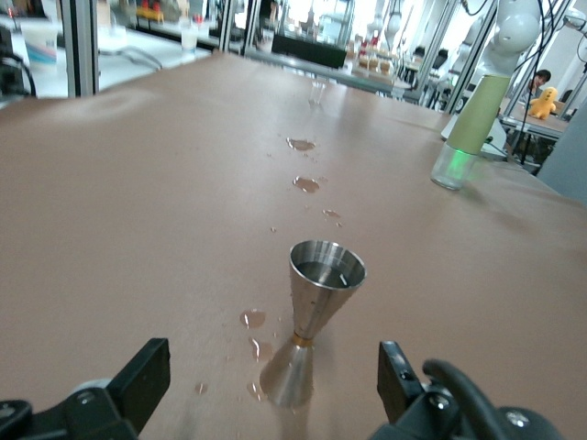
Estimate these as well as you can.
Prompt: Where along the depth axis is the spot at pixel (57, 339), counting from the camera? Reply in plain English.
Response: It's 256 millimeters away.

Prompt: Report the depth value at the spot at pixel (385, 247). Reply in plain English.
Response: It's roughly 485 millimeters from the lens.

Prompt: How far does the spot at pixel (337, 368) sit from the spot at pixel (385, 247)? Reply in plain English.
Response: Best guess: 227 millimeters.

